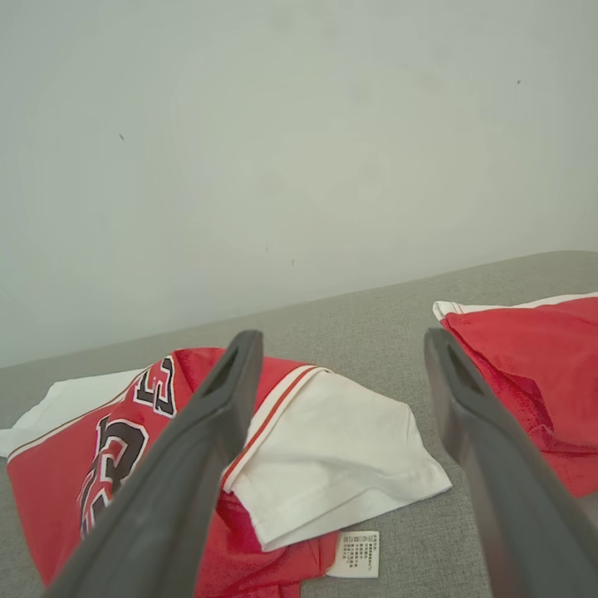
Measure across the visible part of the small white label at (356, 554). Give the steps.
Real span ~ 2.4 cm
Edge pixels: (335, 554), (378, 554)
Span in pixels = 378 - 335 = 43 px
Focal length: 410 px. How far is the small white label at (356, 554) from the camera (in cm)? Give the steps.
Depth = focal length * real span / span in pixels = 410 * 2.4 / 43 = 22.9 cm
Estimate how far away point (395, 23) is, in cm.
51.6
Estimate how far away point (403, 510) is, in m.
0.246
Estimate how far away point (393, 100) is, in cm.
55.4
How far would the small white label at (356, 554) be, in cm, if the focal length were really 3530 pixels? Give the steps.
Depth = focal length * real span / span in pixels = 3530 * 2.4 / 43 = 197.0 cm
